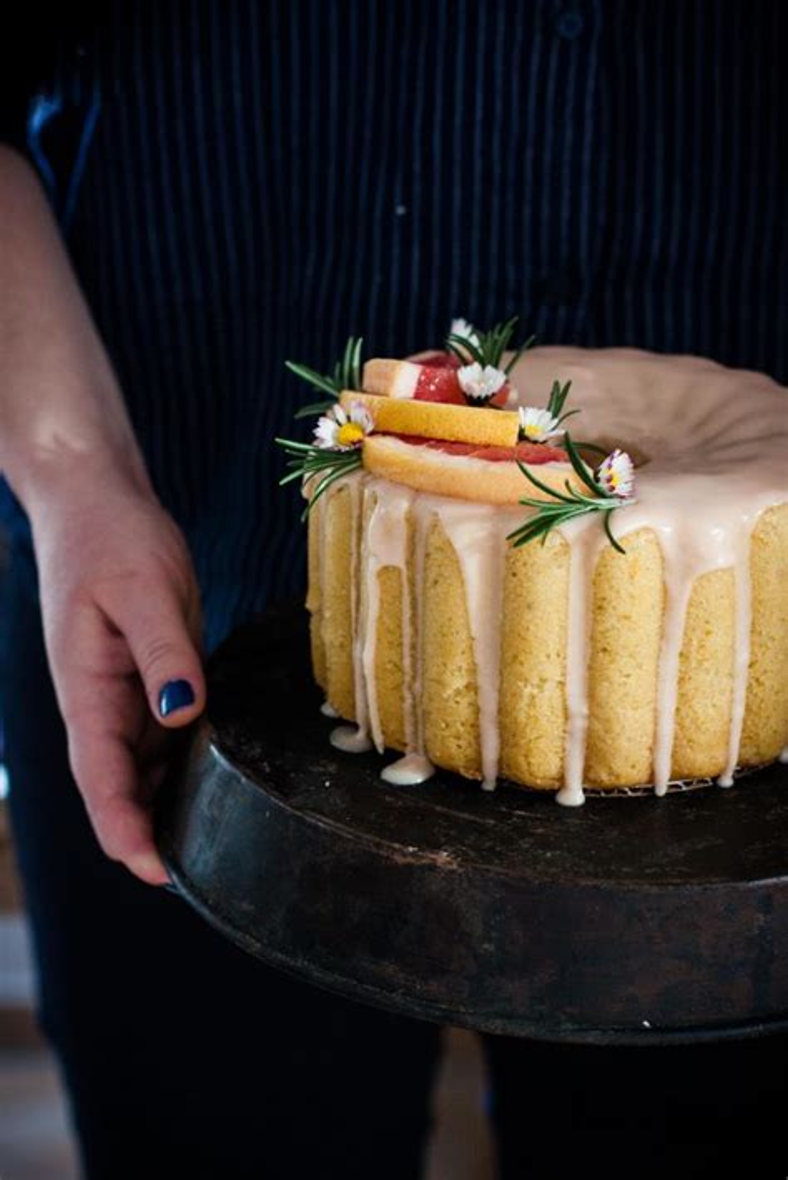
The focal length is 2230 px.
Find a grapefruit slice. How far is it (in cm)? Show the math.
Pixel: (464, 469)
Endpoints: (363, 457), (579, 482)
Size in pixels = sqrt((579 - 363)^2 + (482 - 457)^2) = 217 px
Actual size: about 8.3 cm
Distance = focal length * actual size / size in pixels = 2230 * 8.3 / 217 = 85.3 cm
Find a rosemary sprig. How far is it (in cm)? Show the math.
Pixel: (567, 502)
Endpoints: (507, 537), (629, 497)
Size in pixels = sqrt((629 - 507)^2 + (537 - 497)^2) = 128 px
Actual size: about 4.7 cm
Distance = focal length * actual size / size in pixels = 2230 * 4.7 / 128 = 81.9 cm
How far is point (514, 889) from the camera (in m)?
0.79
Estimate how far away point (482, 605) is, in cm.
86.3
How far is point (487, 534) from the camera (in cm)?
85.0
